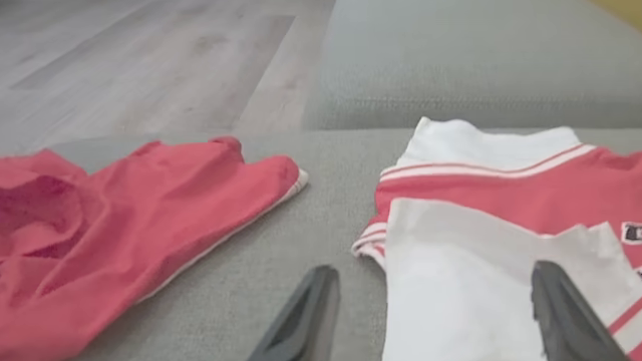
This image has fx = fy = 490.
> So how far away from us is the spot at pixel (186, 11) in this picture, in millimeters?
2474 mm
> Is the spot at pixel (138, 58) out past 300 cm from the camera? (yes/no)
no
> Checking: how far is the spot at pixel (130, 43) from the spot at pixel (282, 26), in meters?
0.577 m
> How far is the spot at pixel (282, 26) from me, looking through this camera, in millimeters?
2219 mm
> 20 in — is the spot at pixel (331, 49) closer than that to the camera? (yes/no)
no
